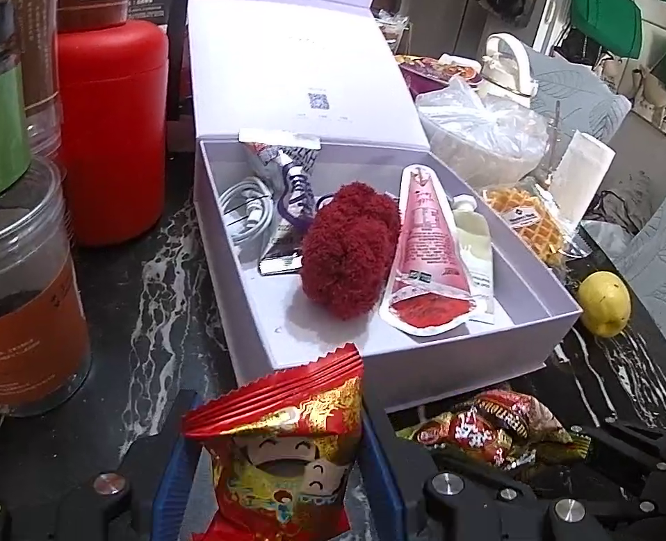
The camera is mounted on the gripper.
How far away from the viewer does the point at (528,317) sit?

0.302 m

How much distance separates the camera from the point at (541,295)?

0.293 m

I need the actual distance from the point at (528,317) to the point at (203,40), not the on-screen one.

0.369 m

